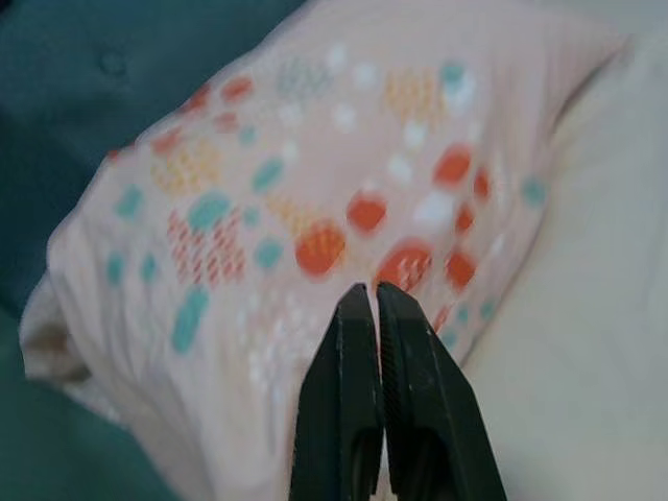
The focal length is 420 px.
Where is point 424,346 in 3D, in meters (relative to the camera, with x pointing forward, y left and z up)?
(0.082, -0.017, -0.019)

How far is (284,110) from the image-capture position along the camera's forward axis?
0.349 metres

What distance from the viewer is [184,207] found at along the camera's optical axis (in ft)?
0.999

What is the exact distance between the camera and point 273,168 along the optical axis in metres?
0.313

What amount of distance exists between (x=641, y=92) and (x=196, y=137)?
1.384 ft

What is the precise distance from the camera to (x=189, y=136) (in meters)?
0.345

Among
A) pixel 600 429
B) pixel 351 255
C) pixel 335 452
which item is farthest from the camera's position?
pixel 351 255

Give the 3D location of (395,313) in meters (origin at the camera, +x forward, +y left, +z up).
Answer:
(0.088, -0.012, -0.014)

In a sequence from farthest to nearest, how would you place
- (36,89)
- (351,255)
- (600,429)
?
(36,89) → (351,255) → (600,429)

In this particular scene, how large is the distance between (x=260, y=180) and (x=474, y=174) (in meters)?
0.162

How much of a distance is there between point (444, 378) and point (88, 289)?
0.321 m

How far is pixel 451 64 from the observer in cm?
36.4

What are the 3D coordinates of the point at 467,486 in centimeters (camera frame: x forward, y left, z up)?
(6.3, -2.0, -3.6)

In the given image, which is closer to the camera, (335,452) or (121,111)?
(335,452)

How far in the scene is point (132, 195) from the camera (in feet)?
1.071

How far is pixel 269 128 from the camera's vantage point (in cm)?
33.8

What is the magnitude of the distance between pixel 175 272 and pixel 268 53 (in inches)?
10.00

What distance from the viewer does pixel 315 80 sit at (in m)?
0.365

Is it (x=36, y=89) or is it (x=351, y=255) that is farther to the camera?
(x=36, y=89)

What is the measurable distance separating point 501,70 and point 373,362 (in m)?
0.365

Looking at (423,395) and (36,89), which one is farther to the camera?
(36,89)

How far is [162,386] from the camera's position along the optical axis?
27.0 centimetres

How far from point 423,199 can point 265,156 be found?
12.2 centimetres
